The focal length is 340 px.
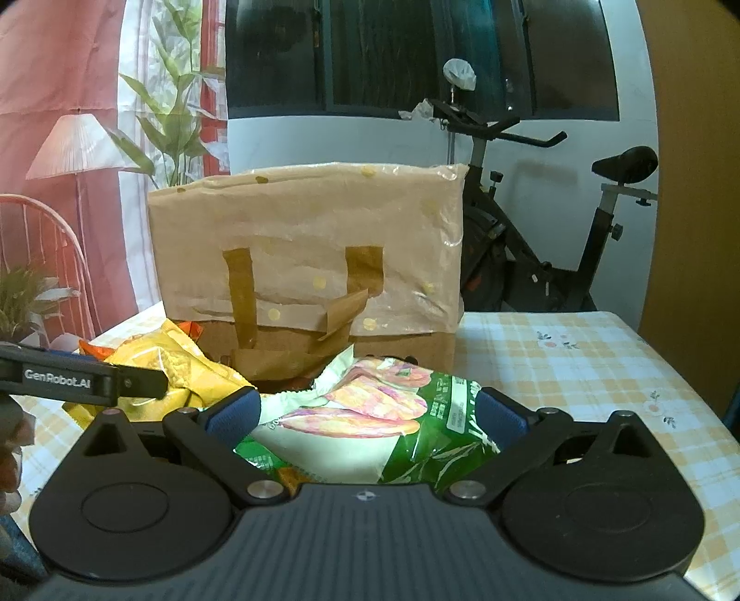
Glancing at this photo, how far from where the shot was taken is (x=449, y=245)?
0.799 feet

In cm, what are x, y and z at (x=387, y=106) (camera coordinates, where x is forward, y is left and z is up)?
(151.2, -10.5, 97.8)

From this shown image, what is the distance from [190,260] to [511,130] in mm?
1502

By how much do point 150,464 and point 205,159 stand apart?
90.9cm

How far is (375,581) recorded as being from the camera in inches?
1.38

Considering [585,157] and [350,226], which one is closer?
[350,226]

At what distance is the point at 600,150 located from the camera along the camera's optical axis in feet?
3.286

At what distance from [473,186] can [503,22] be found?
104.1cm

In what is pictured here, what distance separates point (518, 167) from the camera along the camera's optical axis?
1346mm

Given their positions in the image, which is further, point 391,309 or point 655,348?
point 655,348

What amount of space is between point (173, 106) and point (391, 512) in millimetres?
898

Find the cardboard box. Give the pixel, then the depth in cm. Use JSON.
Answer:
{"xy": [305, 259], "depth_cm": 26.6}

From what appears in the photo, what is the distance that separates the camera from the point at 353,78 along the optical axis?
1395mm

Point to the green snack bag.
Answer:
[370, 426]

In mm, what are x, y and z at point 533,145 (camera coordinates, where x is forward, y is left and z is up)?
(1215, -698, 659)

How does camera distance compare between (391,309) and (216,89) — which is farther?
(216,89)

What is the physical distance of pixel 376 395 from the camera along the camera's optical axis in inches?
7.37

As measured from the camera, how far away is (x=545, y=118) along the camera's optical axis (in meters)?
1.226

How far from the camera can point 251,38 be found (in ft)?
3.794
